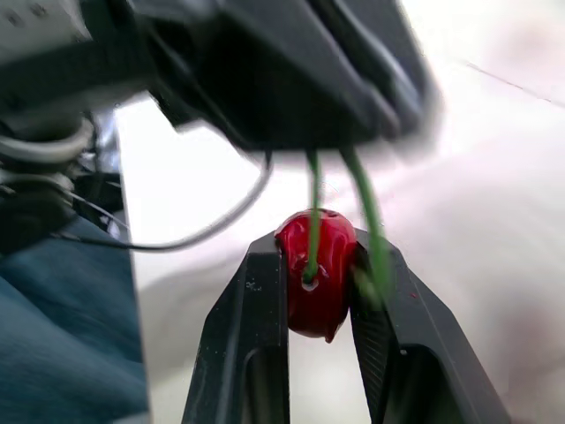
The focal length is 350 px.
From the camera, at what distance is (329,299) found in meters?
0.075

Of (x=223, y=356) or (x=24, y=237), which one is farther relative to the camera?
(x=24, y=237)

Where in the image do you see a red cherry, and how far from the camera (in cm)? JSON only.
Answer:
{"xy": [313, 283], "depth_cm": 7.5}

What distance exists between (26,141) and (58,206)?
5.6 centimetres

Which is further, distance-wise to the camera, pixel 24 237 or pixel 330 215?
pixel 24 237

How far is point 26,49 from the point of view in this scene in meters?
0.132

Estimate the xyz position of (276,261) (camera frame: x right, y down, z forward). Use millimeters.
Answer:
(-2, 10, 73)

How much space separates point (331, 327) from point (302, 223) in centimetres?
2.4

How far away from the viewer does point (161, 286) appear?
24.2 centimetres

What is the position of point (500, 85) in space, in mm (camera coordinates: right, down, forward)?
(164, -96, 258)

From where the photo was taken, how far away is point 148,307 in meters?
0.235

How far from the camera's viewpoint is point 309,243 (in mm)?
78

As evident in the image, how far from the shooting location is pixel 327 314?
0.076m

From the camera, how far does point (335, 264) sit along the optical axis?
75 mm

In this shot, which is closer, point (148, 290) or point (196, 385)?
point (196, 385)

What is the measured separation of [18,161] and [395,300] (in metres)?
0.226

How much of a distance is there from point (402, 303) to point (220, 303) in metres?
0.035

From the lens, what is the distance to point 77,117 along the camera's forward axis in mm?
208
